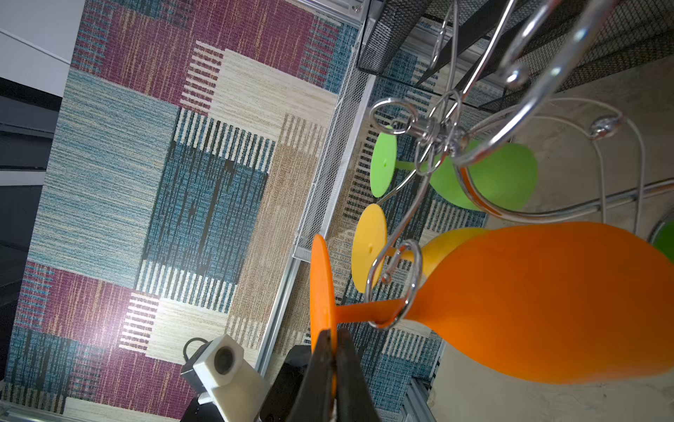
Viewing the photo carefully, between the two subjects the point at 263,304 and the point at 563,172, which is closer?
the point at 563,172

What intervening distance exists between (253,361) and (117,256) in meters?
0.384

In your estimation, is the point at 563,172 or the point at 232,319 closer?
the point at 563,172

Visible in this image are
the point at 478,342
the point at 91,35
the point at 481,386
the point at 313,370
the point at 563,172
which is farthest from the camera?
the point at 91,35

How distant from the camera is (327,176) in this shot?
516 mm

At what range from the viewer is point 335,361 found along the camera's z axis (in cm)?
7.8

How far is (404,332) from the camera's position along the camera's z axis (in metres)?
0.621

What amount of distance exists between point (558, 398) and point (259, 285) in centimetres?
54.6

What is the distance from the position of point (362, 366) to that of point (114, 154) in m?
0.740

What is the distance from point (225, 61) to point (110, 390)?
2.456 feet

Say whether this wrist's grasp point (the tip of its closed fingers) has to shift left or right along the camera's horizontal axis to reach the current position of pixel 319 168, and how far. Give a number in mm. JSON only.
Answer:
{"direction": "left", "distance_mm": 31}

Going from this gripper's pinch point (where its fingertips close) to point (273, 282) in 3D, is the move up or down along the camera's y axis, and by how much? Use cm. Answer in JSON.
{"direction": "down", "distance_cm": 11.5}

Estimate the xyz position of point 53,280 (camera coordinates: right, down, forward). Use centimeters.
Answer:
(-60.6, 14.5, 51.2)

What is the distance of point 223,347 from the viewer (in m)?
0.228

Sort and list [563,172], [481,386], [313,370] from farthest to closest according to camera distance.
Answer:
[481,386] > [563,172] > [313,370]

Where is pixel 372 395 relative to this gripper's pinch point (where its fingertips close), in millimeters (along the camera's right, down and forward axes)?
(105, 412, 536)

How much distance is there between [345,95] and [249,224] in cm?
33.7

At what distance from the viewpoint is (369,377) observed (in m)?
0.626

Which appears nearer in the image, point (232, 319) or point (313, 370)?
point (313, 370)

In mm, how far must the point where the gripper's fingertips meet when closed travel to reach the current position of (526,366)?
107

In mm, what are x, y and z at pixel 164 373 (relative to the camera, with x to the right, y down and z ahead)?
(-401, 366, 563)

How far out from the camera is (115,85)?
0.488m

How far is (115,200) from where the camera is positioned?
510 mm

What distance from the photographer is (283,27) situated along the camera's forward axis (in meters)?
0.515

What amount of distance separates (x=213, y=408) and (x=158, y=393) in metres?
0.485

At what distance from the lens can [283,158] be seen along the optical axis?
0.543 metres

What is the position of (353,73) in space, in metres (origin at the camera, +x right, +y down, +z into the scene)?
(0.039, -0.242, 0.456)
